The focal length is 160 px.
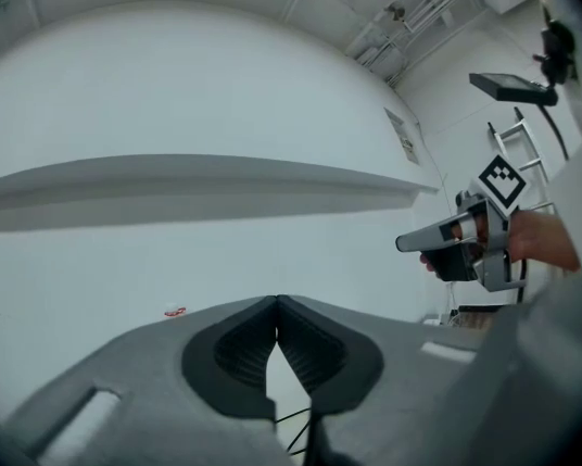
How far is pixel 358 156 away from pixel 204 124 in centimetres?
68.0

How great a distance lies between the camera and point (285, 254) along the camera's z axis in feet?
2.04

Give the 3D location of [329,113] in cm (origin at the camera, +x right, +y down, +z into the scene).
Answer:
(20.2, -58.6, 68.8)

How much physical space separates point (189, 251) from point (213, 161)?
29.1cm

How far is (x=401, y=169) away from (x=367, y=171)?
45.4 cm

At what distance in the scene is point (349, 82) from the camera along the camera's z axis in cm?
93.7

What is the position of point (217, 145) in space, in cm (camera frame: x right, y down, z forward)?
(-20.7, -25.0, 40.0)

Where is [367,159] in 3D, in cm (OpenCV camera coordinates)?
(40.0, -37.3, 76.2)

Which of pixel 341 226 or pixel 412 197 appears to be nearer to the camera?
pixel 341 226

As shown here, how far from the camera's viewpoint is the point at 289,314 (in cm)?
10.0

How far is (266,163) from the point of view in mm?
503

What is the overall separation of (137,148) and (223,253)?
1.324ft

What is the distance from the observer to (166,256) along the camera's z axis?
42.4cm

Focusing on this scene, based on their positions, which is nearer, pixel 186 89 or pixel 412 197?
pixel 186 89

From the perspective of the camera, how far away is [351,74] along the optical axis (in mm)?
1018

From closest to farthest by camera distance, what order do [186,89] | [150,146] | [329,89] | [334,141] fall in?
[150,146], [186,89], [334,141], [329,89]

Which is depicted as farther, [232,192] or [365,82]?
[365,82]

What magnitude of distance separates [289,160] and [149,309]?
652mm

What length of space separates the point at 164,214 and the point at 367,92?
5.480ft

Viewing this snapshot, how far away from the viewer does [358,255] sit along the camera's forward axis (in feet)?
2.67

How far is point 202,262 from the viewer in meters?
0.48

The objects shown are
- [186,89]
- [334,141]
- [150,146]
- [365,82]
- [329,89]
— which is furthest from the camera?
[365,82]

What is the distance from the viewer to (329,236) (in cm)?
73.9
